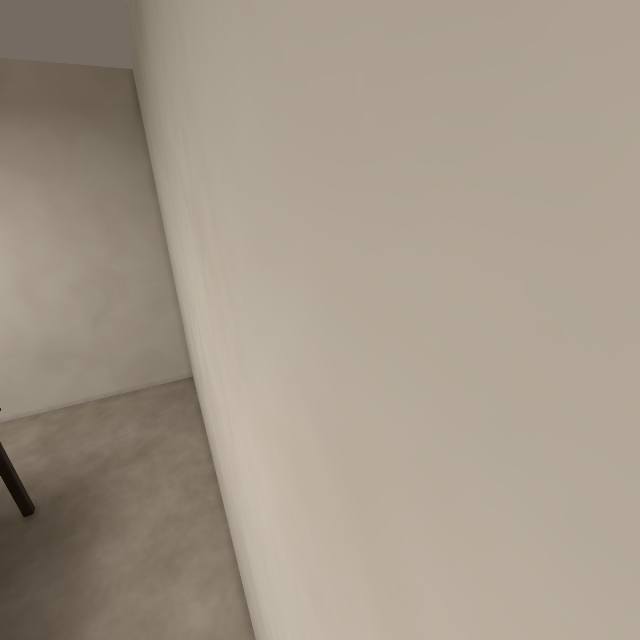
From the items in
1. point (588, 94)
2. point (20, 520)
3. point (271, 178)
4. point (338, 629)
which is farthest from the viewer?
point (20, 520)

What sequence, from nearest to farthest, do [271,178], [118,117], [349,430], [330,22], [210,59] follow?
[330,22] → [349,430] → [271,178] → [210,59] → [118,117]

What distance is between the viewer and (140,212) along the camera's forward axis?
2615 mm

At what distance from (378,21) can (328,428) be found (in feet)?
0.501

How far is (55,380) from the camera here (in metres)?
2.803

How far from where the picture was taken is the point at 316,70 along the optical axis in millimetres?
115

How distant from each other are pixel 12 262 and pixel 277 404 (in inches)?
120.10

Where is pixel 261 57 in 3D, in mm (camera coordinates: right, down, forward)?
(-27, -120, 157)

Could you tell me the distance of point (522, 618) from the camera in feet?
0.254

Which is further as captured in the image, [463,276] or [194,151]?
[194,151]

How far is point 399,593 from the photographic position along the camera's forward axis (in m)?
0.132

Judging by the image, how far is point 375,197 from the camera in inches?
3.86

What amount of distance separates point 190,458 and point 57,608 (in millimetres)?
939

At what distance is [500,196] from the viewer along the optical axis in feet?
0.207

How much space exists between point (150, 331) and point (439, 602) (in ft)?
10.656

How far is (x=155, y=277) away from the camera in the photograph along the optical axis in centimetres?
283.4

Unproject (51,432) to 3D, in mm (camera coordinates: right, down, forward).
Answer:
(-2071, 868, 2639)

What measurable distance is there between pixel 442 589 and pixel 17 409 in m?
3.692

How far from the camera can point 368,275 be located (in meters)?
0.109

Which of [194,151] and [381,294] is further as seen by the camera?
[194,151]

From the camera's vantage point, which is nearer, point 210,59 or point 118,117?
point 210,59

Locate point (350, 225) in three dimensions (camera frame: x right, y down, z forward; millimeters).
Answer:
(10, -31, 113)

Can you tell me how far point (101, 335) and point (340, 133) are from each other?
3269 mm
